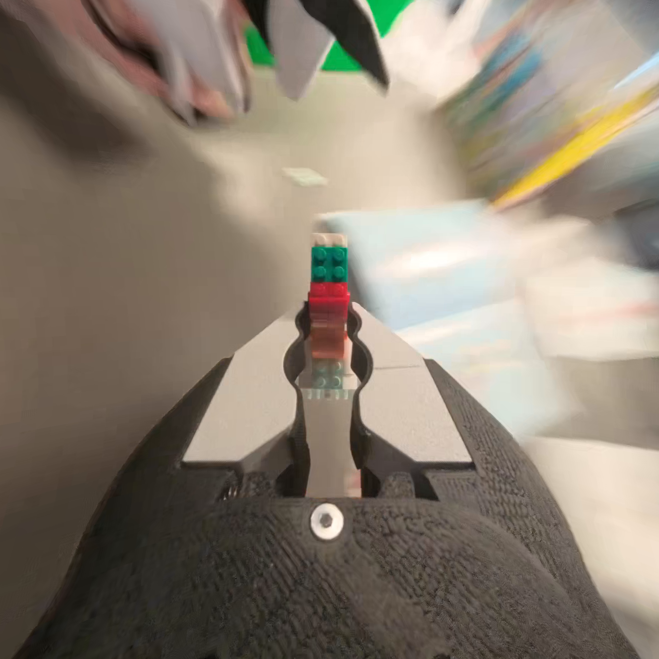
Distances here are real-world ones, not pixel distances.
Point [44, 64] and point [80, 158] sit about 8.8 cm from each other.
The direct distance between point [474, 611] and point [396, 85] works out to 51.1 cm.
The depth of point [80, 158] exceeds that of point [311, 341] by 5.6 cm.
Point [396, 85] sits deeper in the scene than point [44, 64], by 17.4 cm.
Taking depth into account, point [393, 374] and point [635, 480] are 35.6 cm apart.
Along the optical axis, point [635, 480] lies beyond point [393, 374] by 18.0 cm.
